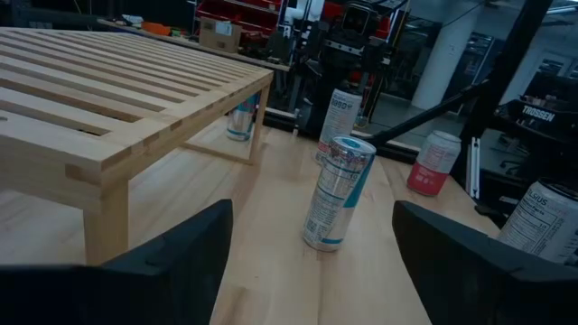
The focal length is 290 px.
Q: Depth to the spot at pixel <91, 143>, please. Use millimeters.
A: approx. 126 mm
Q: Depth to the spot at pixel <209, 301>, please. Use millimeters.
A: approx. 83 mm
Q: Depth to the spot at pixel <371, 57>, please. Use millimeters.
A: approx. 516 mm
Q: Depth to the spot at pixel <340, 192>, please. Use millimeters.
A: approx. 324 mm
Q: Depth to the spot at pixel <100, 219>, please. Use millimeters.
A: approx. 126 mm
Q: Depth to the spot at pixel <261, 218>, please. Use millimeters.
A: approx. 384 mm
